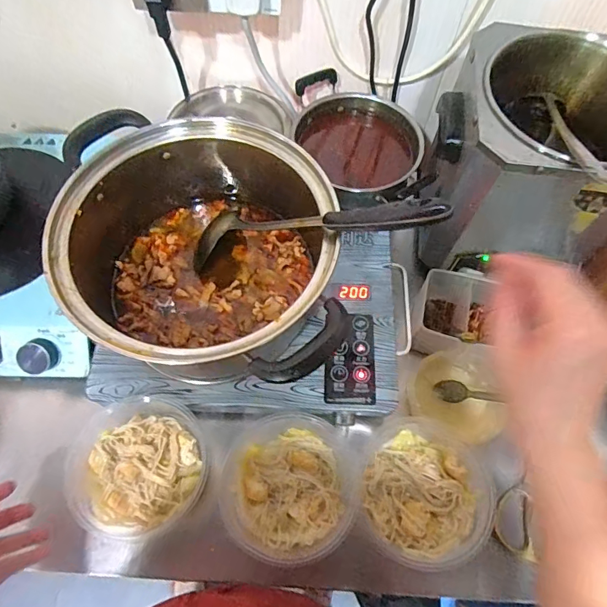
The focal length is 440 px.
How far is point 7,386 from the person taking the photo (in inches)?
22.79

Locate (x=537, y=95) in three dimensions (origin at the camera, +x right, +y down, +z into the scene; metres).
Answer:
(0.271, -0.240, 0.506)

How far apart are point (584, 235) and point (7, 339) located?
2.430ft

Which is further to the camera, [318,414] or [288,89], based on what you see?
[288,89]

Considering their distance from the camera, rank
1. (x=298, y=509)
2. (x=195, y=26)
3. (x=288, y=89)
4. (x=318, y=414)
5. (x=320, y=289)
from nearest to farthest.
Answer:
(x=320, y=289), (x=298, y=509), (x=318, y=414), (x=195, y=26), (x=288, y=89)

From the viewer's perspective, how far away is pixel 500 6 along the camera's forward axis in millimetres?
566

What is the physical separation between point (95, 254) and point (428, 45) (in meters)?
0.525

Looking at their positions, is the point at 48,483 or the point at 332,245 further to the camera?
the point at 48,483

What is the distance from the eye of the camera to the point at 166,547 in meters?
0.500

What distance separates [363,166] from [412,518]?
576 mm

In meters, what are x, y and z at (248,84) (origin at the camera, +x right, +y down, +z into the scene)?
(-0.085, -0.335, 0.670)

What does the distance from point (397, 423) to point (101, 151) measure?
17.84 inches

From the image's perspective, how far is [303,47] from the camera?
24.20 inches

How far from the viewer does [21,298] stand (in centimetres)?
54.7

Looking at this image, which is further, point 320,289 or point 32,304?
point 32,304

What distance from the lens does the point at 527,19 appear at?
57.6cm

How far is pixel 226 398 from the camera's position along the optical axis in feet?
1.679

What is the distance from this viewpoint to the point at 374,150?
0.769 meters

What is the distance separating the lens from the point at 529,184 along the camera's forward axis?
0.669 m

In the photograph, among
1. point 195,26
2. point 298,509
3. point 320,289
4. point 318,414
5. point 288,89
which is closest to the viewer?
point 320,289

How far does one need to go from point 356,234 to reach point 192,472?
0.359 metres

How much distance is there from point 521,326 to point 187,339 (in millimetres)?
352

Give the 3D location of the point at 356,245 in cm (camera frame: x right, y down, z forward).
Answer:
(7.2, -7.8, 58.9)
